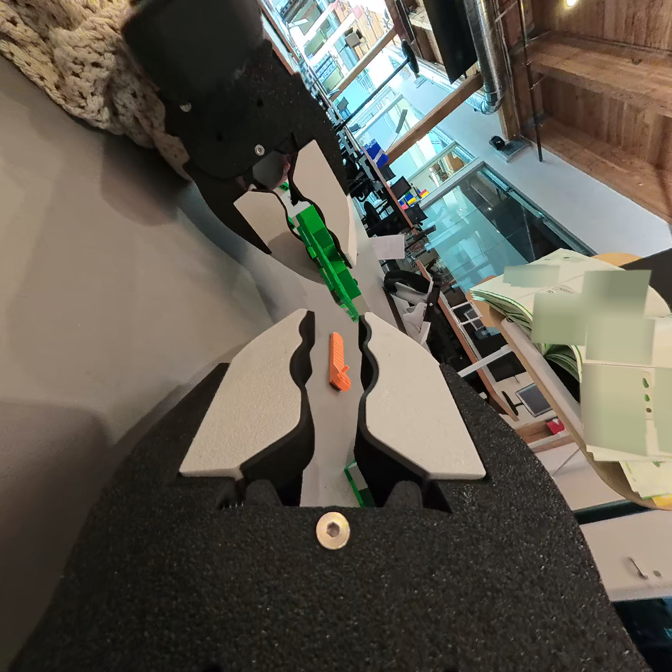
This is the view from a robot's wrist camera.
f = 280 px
Q: please estimate depth for pixel (78, 114)
[cm] Answer in JSON.
A: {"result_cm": 15.8}
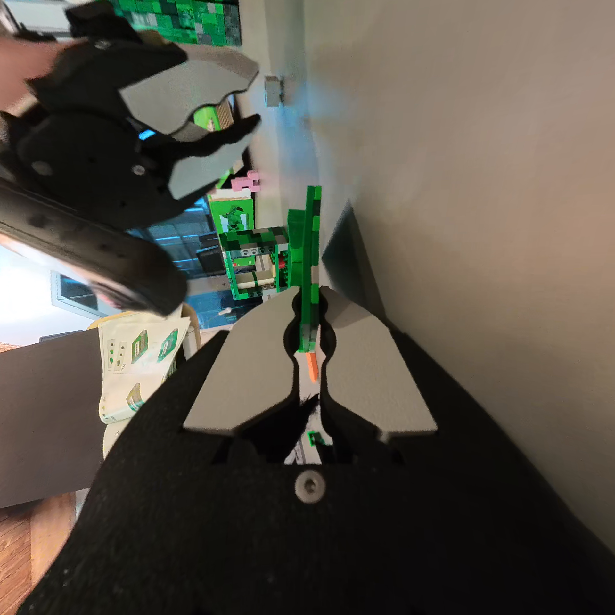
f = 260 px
Q: please estimate depth for pixel (96, 308)
[cm] Answer in JSON.
A: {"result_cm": 311.5}
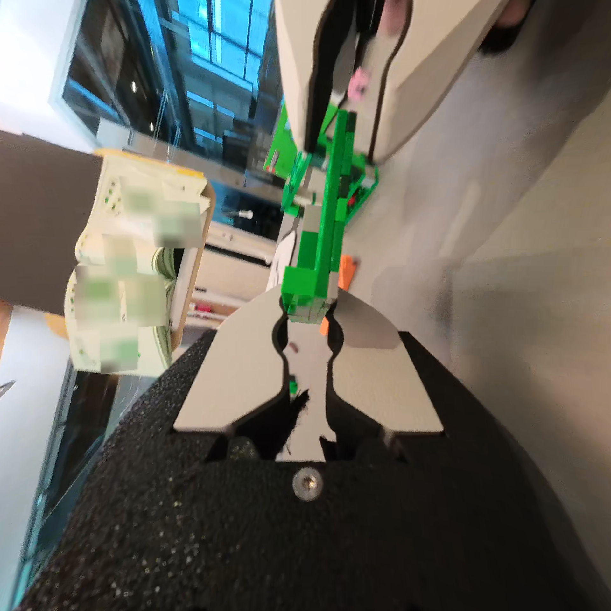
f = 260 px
Q: please estimate depth for pixel (366, 368)
[cm] Answer in JSON.
A: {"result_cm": 7.9}
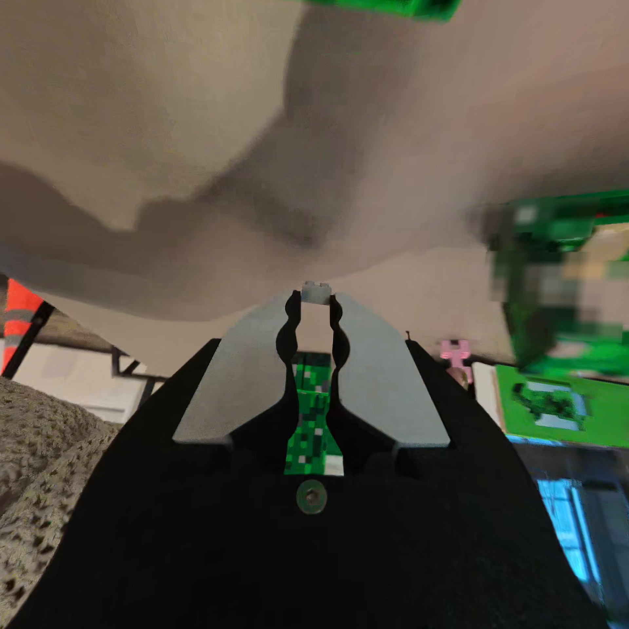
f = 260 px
Q: please estimate depth for pixel (411, 94)
[cm] Answer in JSON.
A: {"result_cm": 8.2}
